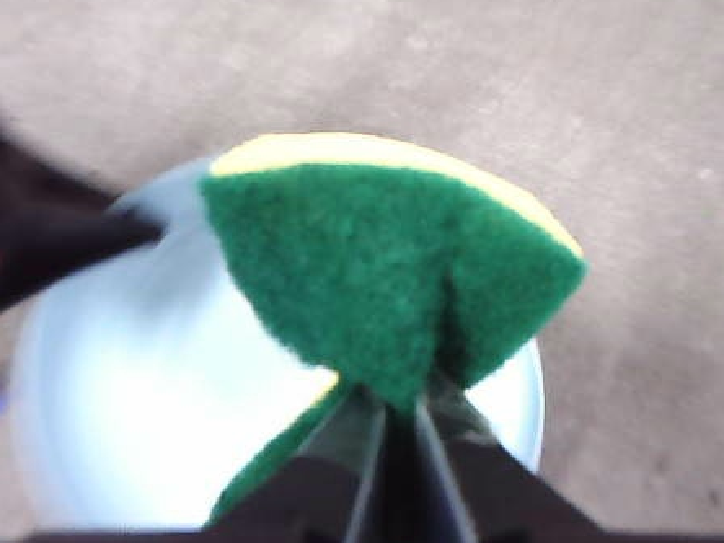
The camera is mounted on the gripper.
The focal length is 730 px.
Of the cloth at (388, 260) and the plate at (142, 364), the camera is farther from the plate.
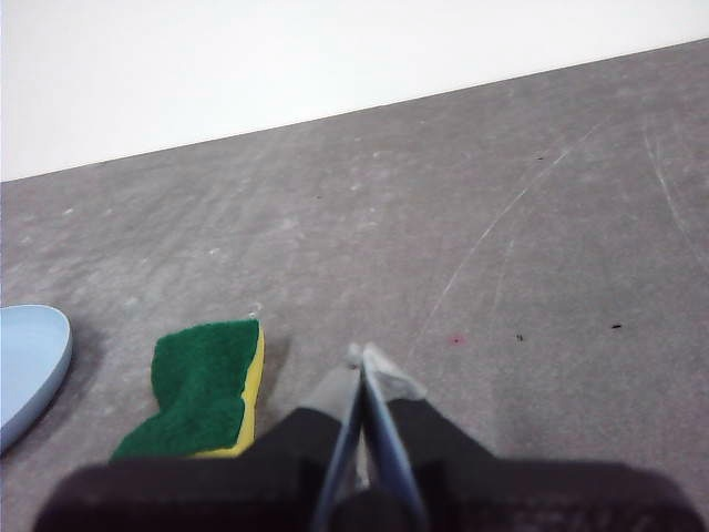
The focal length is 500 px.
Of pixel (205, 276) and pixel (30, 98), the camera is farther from pixel (30, 98).
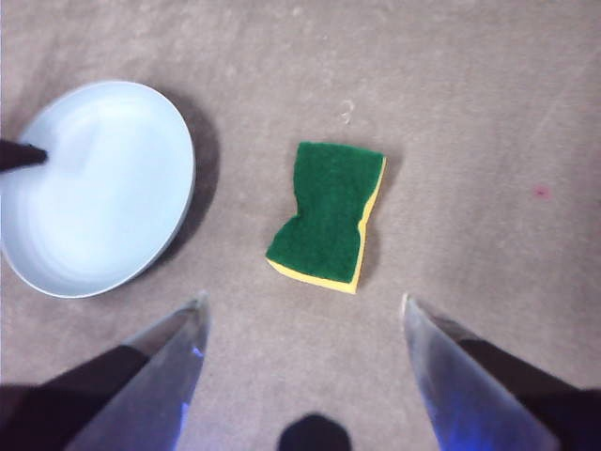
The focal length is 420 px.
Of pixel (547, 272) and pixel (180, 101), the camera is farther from pixel (180, 101).
